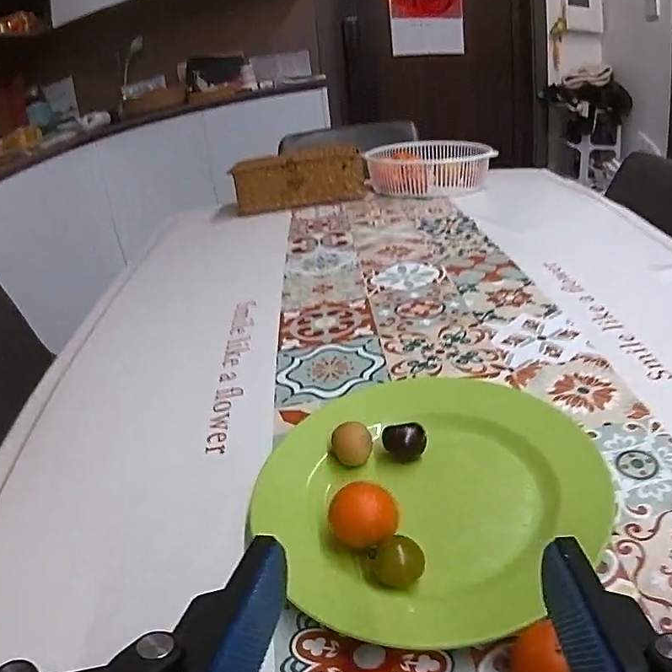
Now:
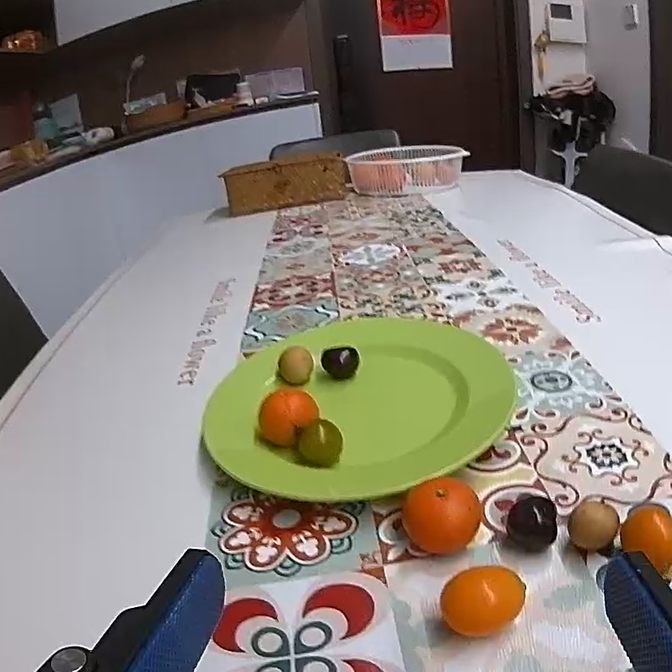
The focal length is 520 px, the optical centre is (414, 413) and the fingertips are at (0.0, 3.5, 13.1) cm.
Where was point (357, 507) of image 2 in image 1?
[453, 649]
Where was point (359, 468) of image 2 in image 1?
[447, 595]
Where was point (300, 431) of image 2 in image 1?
[376, 546]
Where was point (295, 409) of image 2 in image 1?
[371, 515]
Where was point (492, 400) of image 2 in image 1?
[588, 500]
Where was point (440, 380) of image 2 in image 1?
[521, 467]
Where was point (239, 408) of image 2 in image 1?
[291, 498]
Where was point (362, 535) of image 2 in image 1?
out of view
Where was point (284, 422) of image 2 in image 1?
[358, 532]
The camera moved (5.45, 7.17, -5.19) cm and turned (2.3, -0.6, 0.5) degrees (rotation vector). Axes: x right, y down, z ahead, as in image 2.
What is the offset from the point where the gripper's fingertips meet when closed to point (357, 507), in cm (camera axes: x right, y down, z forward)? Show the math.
In image 1: (453, 649)
Lens distortion: too large to triangulate
Estimated depth ≈ 29.4 cm
Right of the camera = (x - centre x) * depth / focal length = (357 - 414) * 29.4 / 520 = -3.2 cm
Down from the camera = (y - centre y) * depth / focal length = (507 - 413) * 29.4 / 520 = 5.3 cm
Offset = (right, down, depth) - fingertips = (-3.2, 5.3, 29.4) - (0.0, 3.5, 13.1) = (-3.2, 1.8, 16.3) cm
Between the fingers? no
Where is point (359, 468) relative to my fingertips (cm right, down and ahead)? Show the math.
In image 1: (447, 595)
Lens distortion: small
With the camera's turn undone = (447, 595) rotated by (-2.3, 0.6, -0.5) degrees = (455, 619)
Shift in y = 619 - 468 = 151 px
Pixels from centre = 619 - 413 = 206 px
Depth = (focal length * move down - pixels from centre * move ahead) / shift = (520 * 7.17 - 206 * (-5.19)) / 151 = (3728.4 - (-1069.14)) / 151 = 4797.54 / 151 = 31.8 cm
Right of the camera = (x - centre x) * depth / focal length = (359 - 414) * 31.8 / 520 = -3.4 cm
Down from the camera = (y - centre y) * depth / focal length = (468 - 413) * 31.8 / 520 = 3.4 cm
Offset = (right, down, depth) - fingertips = (-3.4, 3.4, 31.8) - (0.0, 3.5, 13.1) = (-3.4, -0.1, 18.7) cm
Between the fingers? no
